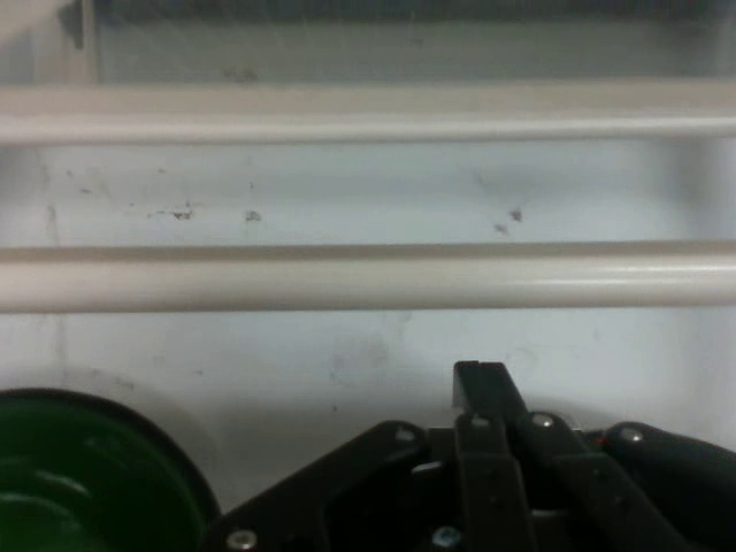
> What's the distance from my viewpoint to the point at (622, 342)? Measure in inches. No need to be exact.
Approx. 12 in.
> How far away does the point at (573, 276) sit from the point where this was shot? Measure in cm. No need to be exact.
Approx. 19 cm.
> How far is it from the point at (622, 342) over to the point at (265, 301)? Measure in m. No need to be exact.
Approx. 0.17 m.
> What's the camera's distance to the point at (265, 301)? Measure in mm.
Approx. 194 mm.
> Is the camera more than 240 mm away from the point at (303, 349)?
Yes.
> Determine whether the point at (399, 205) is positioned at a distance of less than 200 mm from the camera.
No.
